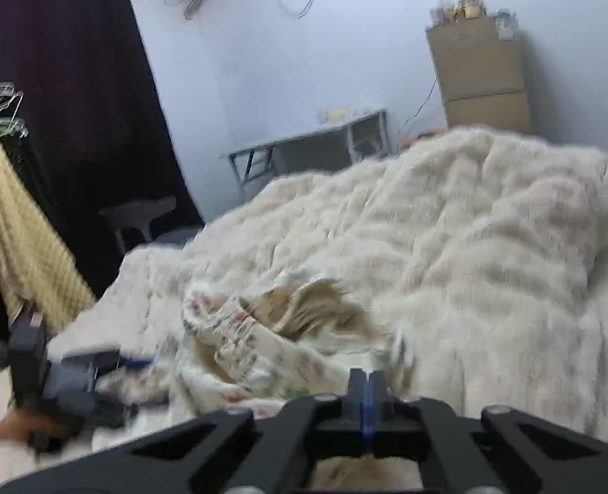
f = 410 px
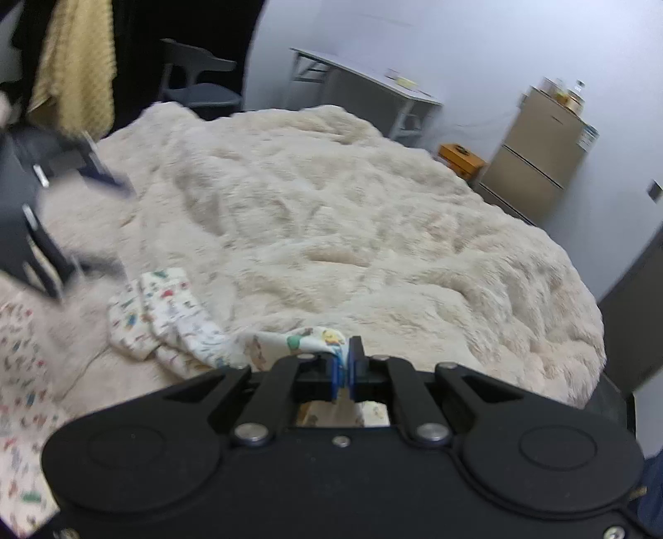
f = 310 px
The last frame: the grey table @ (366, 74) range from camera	1.53 m
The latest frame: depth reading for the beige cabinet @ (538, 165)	1.16 m
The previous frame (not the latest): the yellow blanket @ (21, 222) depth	1.39 m
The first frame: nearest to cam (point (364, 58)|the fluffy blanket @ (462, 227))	the fluffy blanket @ (462, 227)
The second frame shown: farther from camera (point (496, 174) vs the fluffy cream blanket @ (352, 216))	point (496, 174)
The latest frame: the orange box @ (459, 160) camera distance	1.48 m
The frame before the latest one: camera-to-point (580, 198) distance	0.60 m
